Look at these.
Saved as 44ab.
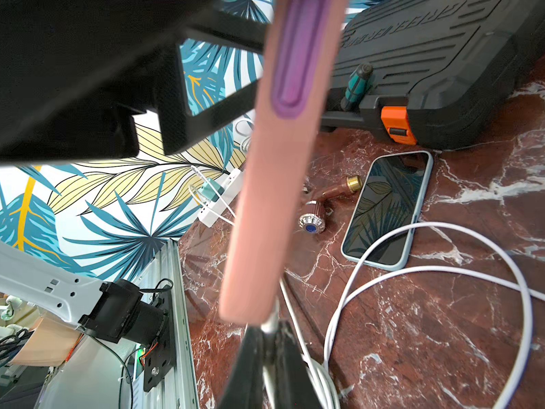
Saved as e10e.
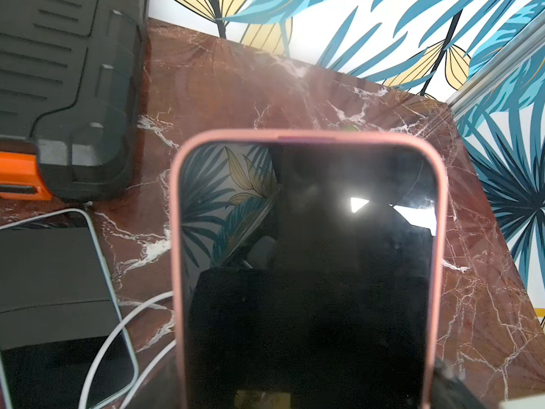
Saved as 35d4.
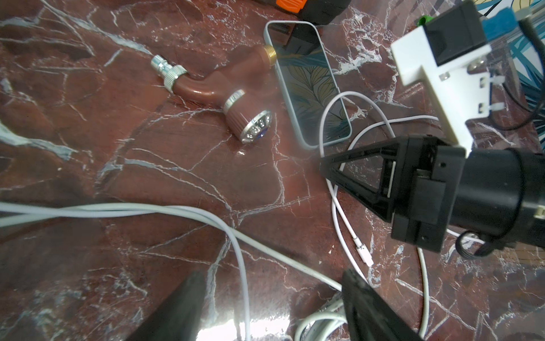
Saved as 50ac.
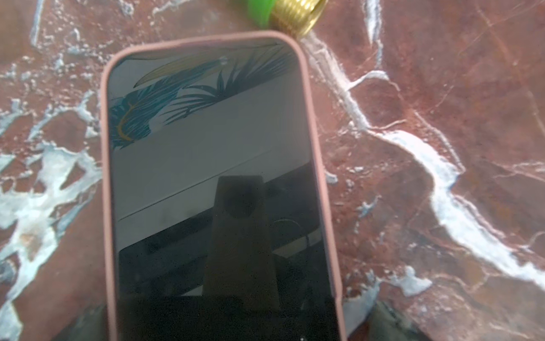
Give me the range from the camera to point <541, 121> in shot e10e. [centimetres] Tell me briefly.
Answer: Somewhere near 48.1 cm.
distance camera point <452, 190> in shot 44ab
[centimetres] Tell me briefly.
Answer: 25.5 cm from the camera.
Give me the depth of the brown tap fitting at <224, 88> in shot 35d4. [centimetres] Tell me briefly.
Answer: 17.0 cm, roughly.
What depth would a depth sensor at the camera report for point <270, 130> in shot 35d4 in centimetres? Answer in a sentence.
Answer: It's about 20.5 cm away.
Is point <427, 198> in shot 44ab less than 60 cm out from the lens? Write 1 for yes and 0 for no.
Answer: 1
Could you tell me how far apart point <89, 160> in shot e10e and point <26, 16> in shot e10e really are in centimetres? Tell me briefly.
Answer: About 13.2 cm, straight-line.
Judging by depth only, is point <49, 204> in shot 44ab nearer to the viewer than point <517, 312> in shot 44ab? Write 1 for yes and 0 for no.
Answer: 0
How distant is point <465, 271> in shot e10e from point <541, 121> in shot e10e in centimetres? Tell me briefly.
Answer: Just about 32.8 cm.
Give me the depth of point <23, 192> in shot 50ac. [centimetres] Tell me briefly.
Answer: About 9.6 cm.
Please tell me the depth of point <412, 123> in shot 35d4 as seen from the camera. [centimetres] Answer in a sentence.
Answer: Its depth is about 29.4 cm.
